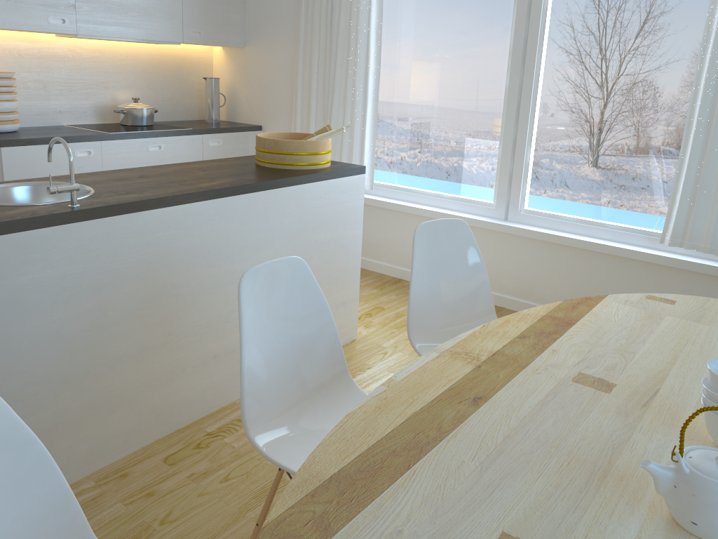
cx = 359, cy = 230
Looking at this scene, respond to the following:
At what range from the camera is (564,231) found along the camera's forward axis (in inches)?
146

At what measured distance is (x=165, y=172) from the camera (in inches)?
106

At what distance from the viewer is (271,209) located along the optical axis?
8.75ft

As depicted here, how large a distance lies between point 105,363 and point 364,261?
2.61 m

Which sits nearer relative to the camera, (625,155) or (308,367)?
(308,367)

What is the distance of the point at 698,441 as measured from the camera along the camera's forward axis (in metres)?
1.26

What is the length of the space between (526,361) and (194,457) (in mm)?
1365

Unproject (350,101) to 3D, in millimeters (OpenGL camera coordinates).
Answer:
(-61, 893, -4303)

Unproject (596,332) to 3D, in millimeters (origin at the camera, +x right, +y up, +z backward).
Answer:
(681, -292, -1780)

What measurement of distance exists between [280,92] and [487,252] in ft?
6.72

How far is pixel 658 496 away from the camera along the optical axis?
1.08m

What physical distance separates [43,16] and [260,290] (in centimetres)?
294

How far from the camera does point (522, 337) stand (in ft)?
5.63

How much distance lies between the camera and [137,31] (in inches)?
165

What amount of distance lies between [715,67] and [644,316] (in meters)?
1.73

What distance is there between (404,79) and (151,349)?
2.65 meters

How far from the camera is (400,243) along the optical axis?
4.37 meters

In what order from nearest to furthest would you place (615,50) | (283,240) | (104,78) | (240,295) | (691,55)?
(240,295)
(283,240)
(691,55)
(615,50)
(104,78)

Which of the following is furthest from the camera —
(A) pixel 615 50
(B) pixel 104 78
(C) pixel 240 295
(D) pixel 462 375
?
(B) pixel 104 78

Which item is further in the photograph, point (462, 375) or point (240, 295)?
point (240, 295)

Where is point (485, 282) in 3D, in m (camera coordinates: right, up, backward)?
(0.49, -0.20, -2.39)

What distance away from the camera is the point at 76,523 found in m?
1.16

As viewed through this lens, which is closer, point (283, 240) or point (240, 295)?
point (240, 295)
